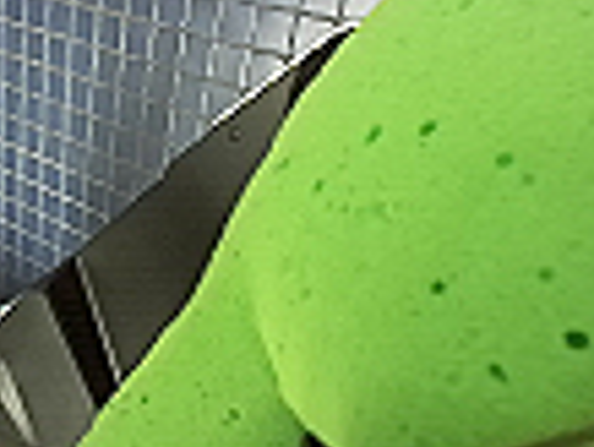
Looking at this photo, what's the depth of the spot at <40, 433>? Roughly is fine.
50 centimeters
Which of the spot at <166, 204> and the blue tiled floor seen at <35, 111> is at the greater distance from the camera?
the blue tiled floor seen at <35, 111>
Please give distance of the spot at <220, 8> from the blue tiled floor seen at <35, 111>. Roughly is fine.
40 centimeters
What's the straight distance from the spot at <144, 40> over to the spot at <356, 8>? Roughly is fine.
31 centimeters
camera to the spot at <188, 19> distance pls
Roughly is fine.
63 centimeters
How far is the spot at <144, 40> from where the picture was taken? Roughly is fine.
67 centimeters
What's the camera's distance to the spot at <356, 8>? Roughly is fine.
54 centimeters
